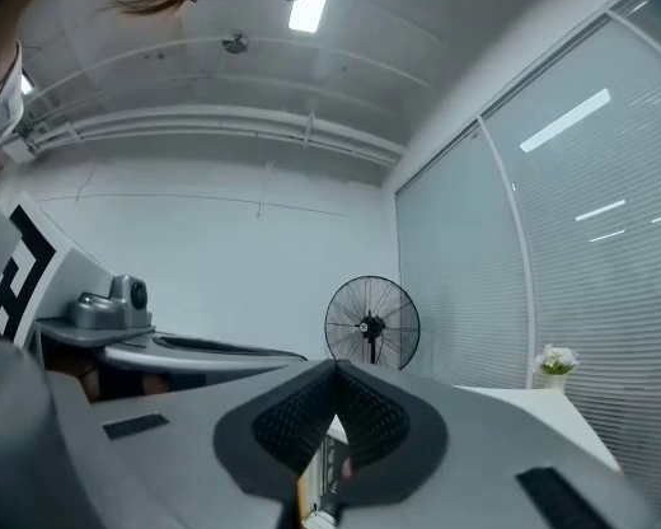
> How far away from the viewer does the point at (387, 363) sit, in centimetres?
approx. 126.7 cm
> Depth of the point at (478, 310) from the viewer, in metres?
approx. 0.866 m
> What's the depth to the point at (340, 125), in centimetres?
approx. 148.7 cm
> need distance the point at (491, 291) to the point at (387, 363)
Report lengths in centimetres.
approx. 85.8 cm
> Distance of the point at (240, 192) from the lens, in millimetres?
approx. 1692 mm
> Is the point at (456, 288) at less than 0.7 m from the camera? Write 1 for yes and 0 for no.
0
